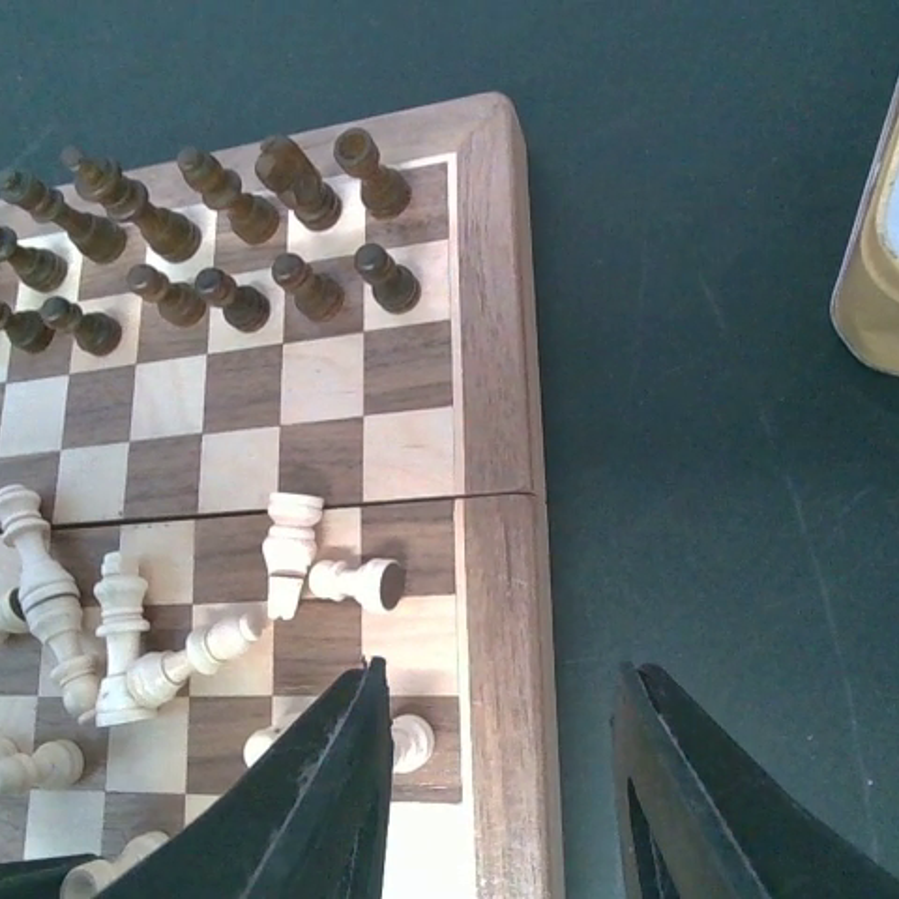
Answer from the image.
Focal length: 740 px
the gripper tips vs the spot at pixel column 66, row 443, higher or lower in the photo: lower
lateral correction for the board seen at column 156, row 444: left
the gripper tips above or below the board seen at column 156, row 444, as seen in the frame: below
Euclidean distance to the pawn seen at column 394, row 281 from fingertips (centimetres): 16.6
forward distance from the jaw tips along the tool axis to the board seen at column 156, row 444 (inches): 6.3
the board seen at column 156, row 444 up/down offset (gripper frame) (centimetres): down 4.0
